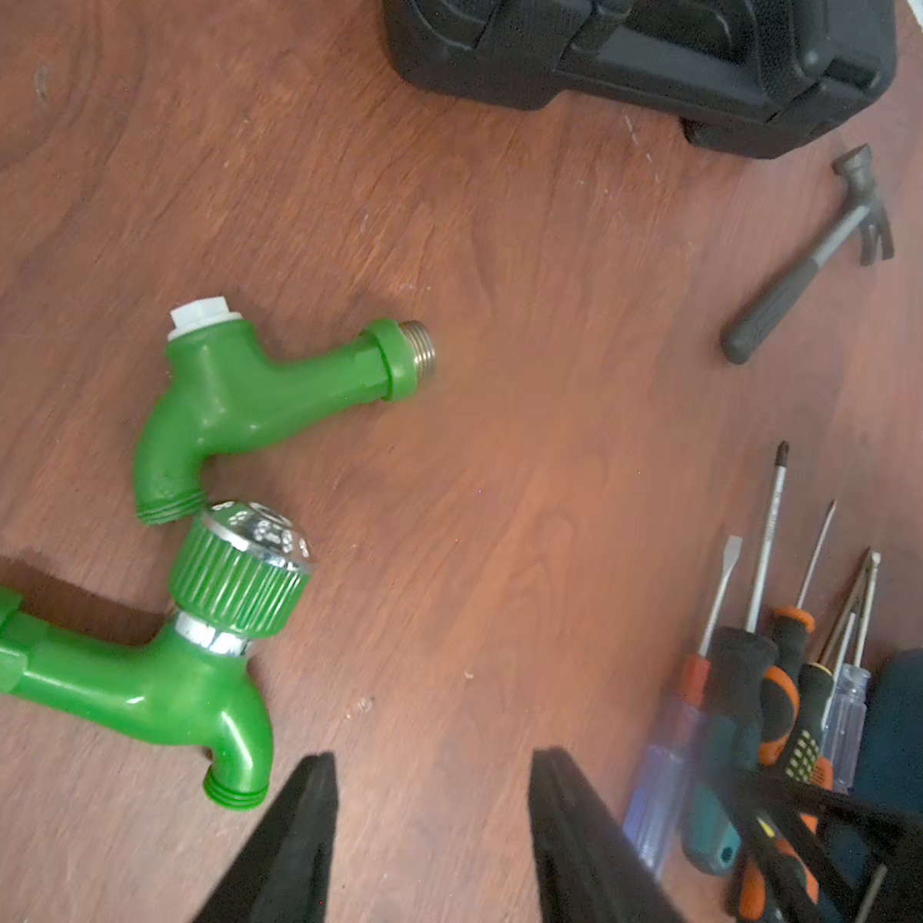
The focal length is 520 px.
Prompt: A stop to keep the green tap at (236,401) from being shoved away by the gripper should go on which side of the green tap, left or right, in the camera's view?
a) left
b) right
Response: a

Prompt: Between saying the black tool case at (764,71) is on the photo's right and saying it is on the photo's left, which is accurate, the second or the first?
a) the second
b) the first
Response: b

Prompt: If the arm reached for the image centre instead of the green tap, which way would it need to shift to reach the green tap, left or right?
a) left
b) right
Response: a

